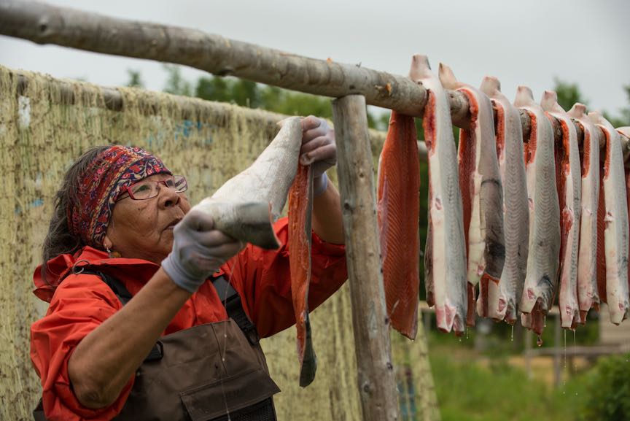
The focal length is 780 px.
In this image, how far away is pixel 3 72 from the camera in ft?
10.8

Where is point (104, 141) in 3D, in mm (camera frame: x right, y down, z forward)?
(-1023, -337, 3775)

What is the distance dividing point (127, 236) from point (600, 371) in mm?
7368

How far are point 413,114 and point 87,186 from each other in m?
1.16

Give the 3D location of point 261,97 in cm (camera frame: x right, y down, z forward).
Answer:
(-208, -438, 3011)

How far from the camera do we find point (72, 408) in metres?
2.12

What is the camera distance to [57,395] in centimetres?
212

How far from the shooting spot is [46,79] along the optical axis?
138 inches

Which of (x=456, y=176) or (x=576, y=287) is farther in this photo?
(x=576, y=287)

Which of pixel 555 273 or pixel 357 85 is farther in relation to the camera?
pixel 555 273

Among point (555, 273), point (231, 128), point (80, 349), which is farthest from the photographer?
point (231, 128)

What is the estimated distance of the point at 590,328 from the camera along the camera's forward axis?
21.1 meters

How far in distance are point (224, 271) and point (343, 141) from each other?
774 mm

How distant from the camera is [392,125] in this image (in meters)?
2.66

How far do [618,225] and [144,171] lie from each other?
1985mm

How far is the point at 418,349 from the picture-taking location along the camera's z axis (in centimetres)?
547

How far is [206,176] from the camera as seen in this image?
423 cm

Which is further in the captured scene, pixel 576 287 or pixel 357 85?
pixel 576 287

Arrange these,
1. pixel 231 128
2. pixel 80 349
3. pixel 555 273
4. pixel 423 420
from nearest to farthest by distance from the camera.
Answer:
pixel 80 349
pixel 555 273
pixel 231 128
pixel 423 420

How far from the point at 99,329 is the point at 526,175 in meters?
1.75

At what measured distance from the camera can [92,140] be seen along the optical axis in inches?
146

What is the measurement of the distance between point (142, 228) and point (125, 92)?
141 cm

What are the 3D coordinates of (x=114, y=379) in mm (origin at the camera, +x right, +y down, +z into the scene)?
(-533, 447, 2059)
